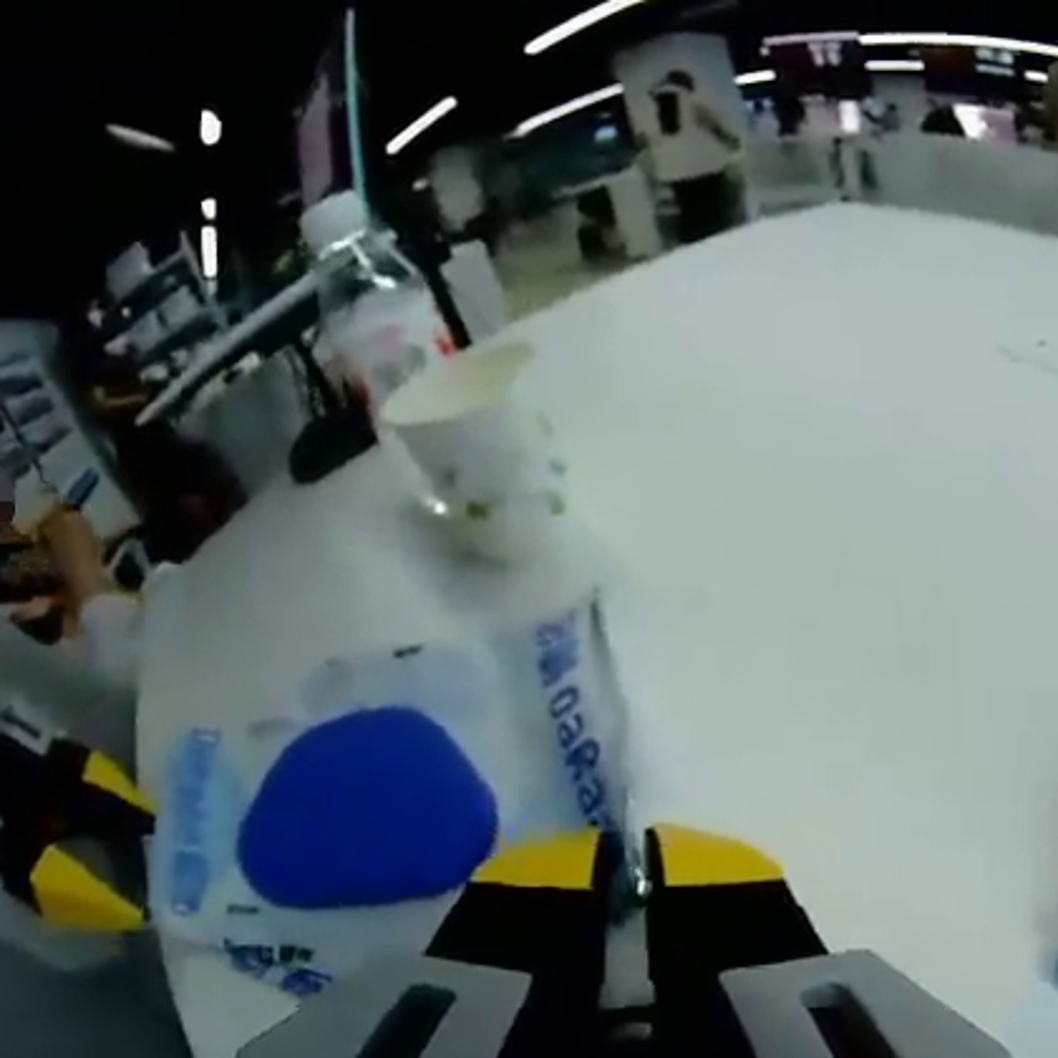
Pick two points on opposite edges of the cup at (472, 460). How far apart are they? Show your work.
Real size ~ 5.2 cm
Edges: (421, 474), (553, 439)
Apparent size = sqrt((553 - 421)**2 + (474 - 439)**2) = 137 px
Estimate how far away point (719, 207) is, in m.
2.446
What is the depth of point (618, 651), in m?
0.181
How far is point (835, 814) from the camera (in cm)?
12.2
